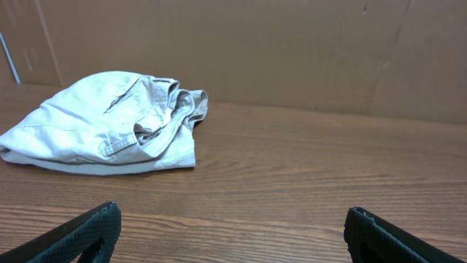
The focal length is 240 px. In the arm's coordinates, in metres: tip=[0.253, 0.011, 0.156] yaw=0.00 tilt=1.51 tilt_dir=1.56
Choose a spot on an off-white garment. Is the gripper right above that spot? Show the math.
Off-white garment: pixel (104, 139)
Going straight down, the gripper lands: below the picture
Error right in the picture ≈ -0.167 m
Error up in the picture ≈ 0.212 m
Picture right, in the arm's axes = (cos(yaw), sin(yaw)) = (cos(0.00), sin(0.00)) = (1.000, 0.000)
Picture up, in the arm's axes = (-sin(yaw), cos(yaw)) = (0.000, 1.000)
Move = error right × picture right + error up × picture up = -0.167 × (1.000, 0.000) + 0.212 × (0.000, 1.000) = (-0.167, 0.212) m
Goal = tip + move = (0.253, 0.011) + (-0.167, 0.212) = (0.086, 0.223) m
Length of the move = √((-0.167)² + 0.212²) = 0.270 m
Lined up (within 0.02 m)? 0.270 ≥ 0.02, so no
